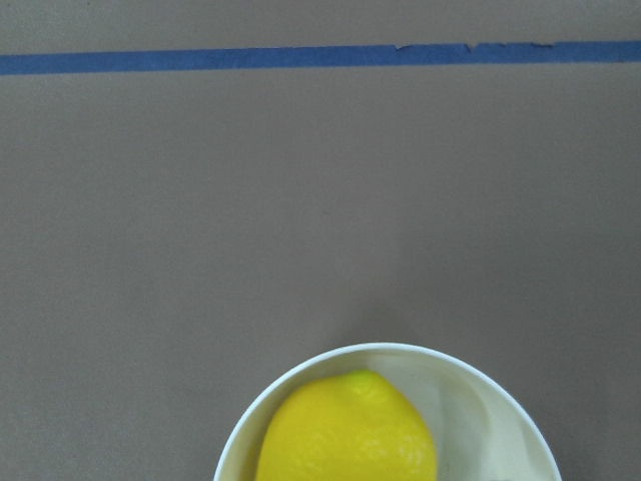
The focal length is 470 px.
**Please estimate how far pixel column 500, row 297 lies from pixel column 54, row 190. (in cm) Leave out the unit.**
21

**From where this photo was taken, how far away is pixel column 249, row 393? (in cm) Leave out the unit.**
21

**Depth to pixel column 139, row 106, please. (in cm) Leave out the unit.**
22

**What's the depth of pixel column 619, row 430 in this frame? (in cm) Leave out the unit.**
20

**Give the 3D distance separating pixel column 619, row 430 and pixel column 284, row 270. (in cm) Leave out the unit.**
16

